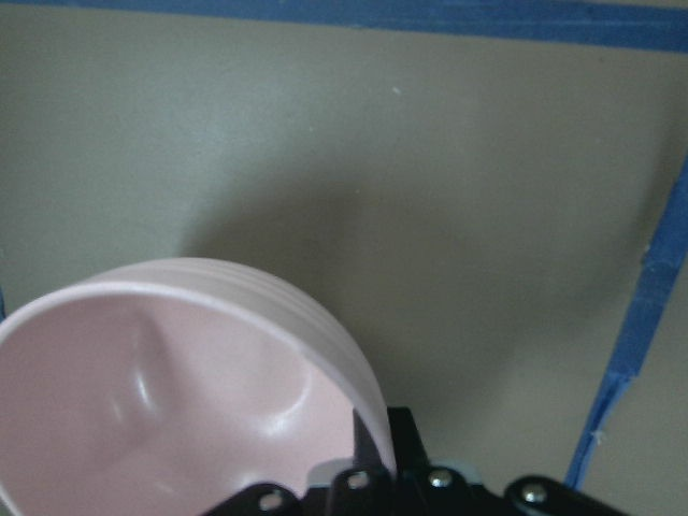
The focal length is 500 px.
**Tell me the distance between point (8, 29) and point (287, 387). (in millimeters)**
around 151 millimeters

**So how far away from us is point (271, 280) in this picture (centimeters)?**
around 14.0 centimeters

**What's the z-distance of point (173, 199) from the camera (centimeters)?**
around 17.1 centimeters

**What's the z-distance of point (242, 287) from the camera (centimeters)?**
around 12.2 centimeters

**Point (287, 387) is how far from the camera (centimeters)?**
around 18.2 centimeters

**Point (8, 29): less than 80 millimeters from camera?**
no

